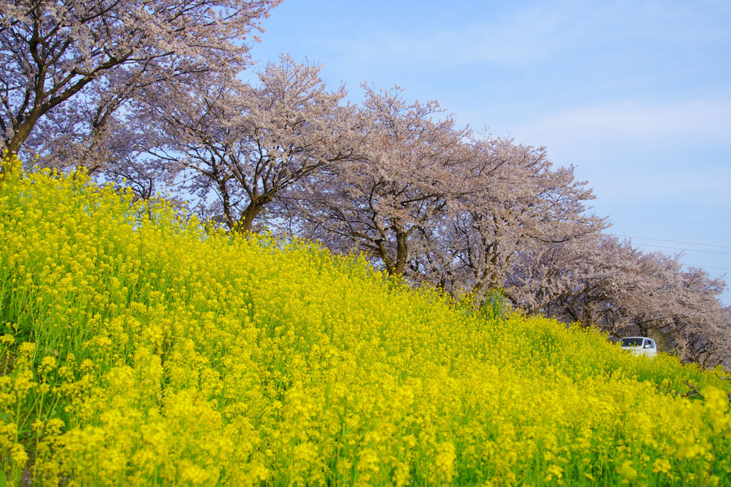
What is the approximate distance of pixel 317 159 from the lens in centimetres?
1831

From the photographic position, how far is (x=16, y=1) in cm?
1262

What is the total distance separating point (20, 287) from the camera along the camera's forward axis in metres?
5.82

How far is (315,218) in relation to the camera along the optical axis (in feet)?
65.6

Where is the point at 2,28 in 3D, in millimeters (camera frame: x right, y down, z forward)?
(-10801, -6397, 14344)

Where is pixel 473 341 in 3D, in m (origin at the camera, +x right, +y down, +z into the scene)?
(2.47, 2.25, 11.03)

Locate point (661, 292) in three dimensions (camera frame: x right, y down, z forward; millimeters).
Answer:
(19019, 3128, 30938)

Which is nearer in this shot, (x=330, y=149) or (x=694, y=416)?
(x=694, y=416)

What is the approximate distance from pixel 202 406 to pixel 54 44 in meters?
15.3

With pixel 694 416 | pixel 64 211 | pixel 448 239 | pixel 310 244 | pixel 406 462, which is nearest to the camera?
pixel 406 462

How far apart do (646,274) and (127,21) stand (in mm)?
30822

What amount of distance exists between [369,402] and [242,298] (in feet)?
13.7

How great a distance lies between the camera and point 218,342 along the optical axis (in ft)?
19.5

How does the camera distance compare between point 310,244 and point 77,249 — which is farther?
point 310,244

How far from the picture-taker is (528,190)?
802 inches

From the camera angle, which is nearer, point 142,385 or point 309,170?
point 142,385

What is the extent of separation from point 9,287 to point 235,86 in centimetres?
1140

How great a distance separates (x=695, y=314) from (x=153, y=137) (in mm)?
35213

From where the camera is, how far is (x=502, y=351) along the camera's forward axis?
10.7 metres

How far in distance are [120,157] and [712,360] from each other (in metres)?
45.6

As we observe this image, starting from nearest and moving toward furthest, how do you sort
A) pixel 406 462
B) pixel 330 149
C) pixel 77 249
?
pixel 406 462 → pixel 77 249 → pixel 330 149

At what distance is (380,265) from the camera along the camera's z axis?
69.2 ft

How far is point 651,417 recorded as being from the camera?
536 cm
